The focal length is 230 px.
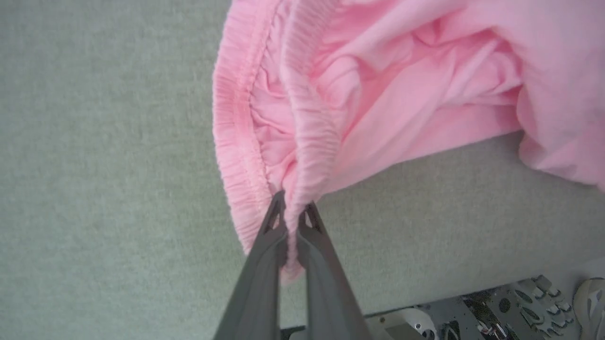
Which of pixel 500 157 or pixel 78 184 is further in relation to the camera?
pixel 500 157

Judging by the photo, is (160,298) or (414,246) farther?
(414,246)

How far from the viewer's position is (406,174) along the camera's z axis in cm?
15.2

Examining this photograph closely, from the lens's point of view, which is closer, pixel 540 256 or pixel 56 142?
pixel 56 142

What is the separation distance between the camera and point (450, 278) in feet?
0.546

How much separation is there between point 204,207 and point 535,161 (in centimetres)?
21.6

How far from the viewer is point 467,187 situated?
0.157 m

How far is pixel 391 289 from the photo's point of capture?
0.161 metres

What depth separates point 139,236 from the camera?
0.134 m

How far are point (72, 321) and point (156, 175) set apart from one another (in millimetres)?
102

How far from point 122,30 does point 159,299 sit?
0.532 feet

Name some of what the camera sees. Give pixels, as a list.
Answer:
- gathered waistband [236, 141]

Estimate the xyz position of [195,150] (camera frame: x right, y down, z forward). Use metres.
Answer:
(-0.061, -0.009, 0.136)

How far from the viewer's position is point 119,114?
13.2 centimetres

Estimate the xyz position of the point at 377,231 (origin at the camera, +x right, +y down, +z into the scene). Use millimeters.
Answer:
(50, 42, 152)

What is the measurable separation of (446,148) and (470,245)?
0.239 feet

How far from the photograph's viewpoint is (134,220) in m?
0.133

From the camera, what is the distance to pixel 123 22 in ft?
0.445
